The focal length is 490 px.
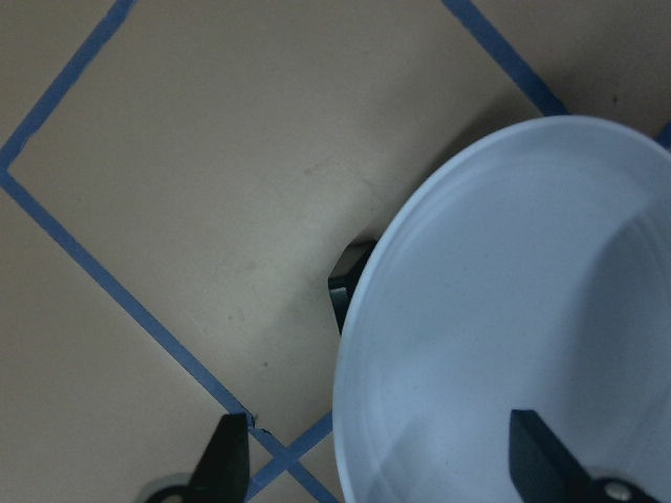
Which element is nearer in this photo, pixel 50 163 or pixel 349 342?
pixel 349 342

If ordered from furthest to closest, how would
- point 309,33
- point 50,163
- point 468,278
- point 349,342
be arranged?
point 50,163 → point 309,33 → point 468,278 → point 349,342

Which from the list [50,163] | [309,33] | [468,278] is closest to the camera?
[468,278]

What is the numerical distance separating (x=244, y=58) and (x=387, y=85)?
73 mm

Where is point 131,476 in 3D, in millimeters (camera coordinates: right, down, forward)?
(-127, 137, 298)

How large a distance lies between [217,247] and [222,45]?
10.4 centimetres

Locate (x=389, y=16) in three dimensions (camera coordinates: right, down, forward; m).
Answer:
(0.025, -0.114, 0.233)

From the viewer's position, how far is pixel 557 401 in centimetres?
23.2

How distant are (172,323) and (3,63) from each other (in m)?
0.166

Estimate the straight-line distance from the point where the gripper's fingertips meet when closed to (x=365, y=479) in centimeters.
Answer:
3.0

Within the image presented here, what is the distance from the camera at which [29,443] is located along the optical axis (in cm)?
30.2

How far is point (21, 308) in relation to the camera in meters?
0.285

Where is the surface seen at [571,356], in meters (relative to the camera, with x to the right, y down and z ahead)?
(0.110, 0.049, 0.230)

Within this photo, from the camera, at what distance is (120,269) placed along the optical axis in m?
0.274

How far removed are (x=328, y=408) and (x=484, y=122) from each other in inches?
6.88

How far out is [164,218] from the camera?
265mm

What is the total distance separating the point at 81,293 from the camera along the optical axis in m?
0.279

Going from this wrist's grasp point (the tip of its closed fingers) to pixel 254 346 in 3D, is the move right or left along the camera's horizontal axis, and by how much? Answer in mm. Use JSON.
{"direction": "left", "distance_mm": 60}

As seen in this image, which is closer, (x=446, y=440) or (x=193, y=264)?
(x=446, y=440)

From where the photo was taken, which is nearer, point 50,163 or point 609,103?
point 609,103

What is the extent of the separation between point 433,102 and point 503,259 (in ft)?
0.277

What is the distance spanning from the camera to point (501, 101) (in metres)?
0.235

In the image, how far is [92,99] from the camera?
257 mm

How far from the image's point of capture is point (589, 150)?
0.193 meters

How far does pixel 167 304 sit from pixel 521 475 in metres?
0.205

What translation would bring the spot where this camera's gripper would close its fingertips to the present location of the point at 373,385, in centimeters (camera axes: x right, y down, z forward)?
(0.2, -0.5, 3.3)

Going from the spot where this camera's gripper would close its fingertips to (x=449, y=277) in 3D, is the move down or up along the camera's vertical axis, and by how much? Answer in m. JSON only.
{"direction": "up", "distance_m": 0.047}
